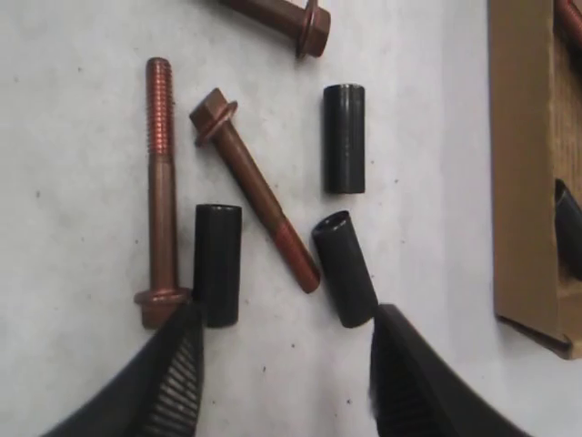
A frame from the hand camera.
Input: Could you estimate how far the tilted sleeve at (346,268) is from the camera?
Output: Roughly 0.167 meters.
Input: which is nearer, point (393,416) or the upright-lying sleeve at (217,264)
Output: Point (393,416).
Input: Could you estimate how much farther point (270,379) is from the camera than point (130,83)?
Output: Roughly 0.025 meters.
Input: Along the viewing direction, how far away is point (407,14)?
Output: Roughly 0.191 meters.
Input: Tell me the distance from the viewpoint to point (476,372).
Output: Roughly 0.219 meters.
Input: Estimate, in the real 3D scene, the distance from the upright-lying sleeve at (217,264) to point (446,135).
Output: Roughly 0.115 meters.
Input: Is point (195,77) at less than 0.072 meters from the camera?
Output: No.
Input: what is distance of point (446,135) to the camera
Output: Roughly 0.201 meters.
